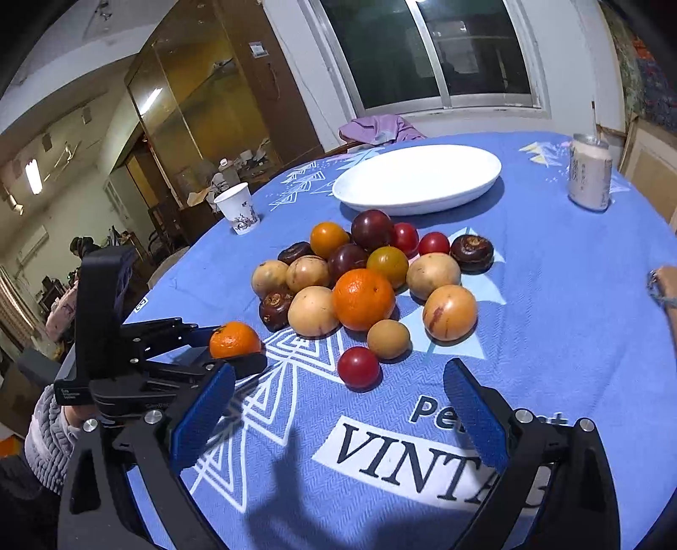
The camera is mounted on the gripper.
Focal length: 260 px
Operator: gripper aperture needed for the small red fruit near (x=358, y=367)?
Robot: 2.7 cm
Operator: Is the red tomato near (x=436, y=241) or is the small red fruit near (x=358, y=367) the farther one from the camera?
Robot: the red tomato
Operator: Tell me how far into the scene the tangerine near (x=363, y=295) sits, measured from the camera.
Robot: 18.4 cm
